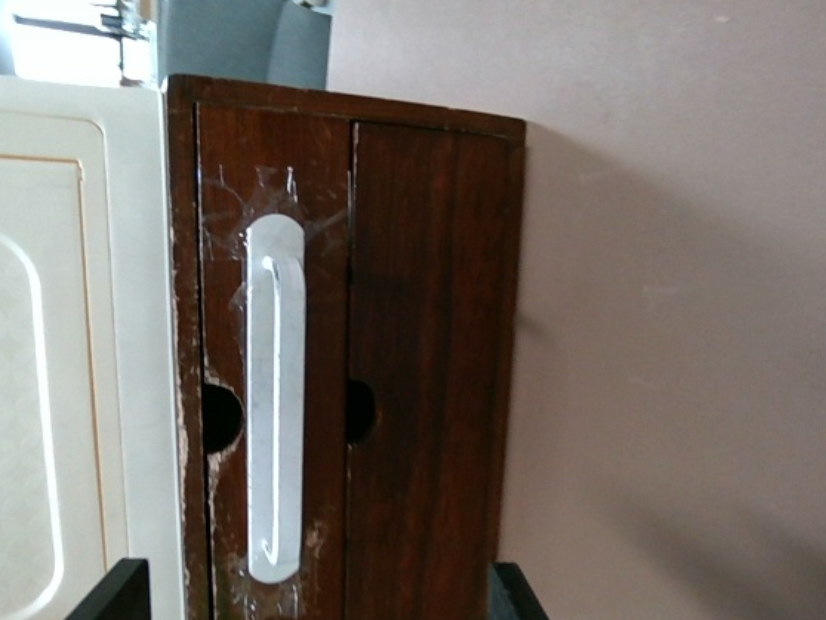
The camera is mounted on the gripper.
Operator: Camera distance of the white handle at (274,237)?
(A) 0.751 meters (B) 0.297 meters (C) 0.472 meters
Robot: B
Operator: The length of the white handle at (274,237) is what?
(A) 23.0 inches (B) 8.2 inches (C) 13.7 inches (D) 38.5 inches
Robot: B
